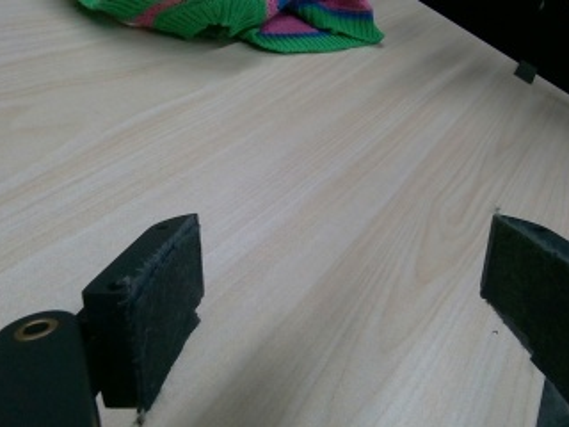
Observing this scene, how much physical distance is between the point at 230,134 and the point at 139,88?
5.5 cm

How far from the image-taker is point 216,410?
0.127m

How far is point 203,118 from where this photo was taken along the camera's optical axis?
211 mm

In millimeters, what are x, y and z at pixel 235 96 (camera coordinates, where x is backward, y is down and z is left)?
(-230, -69, 29)

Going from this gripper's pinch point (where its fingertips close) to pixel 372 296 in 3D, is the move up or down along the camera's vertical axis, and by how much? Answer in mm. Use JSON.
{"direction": "down", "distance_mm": 29}

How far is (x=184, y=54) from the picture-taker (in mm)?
242

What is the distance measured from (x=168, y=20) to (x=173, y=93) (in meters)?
0.050

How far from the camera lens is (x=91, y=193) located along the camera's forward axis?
0.165m

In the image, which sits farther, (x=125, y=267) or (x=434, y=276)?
(x=434, y=276)

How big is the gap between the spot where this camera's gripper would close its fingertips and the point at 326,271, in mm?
62

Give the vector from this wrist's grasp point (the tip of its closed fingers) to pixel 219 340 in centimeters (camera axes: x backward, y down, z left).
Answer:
(-2.9, 3.9, 4.0)

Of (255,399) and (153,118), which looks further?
(153,118)

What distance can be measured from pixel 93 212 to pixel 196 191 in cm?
4.3

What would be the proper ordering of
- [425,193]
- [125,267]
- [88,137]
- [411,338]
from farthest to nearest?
[425,193]
[88,137]
[411,338]
[125,267]

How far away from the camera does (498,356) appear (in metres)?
0.167

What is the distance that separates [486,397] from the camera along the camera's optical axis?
0.505 ft

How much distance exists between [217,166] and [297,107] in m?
0.076

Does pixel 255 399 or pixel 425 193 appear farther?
pixel 425 193

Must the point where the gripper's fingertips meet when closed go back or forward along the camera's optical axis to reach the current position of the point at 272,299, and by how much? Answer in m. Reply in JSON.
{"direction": "forward", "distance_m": 0.044}

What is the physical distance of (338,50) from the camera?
0.301m

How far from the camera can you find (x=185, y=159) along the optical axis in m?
0.190

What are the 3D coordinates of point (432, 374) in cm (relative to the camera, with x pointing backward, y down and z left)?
(-15.4, 6.6, -6.1)

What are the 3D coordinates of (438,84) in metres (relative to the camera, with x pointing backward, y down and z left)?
(-0.315, -0.108, -0.129)

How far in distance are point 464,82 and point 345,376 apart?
0.293m

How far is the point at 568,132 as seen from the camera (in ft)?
1.082

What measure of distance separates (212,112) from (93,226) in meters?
0.092

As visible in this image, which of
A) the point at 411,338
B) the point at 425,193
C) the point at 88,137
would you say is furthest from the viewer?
the point at 425,193
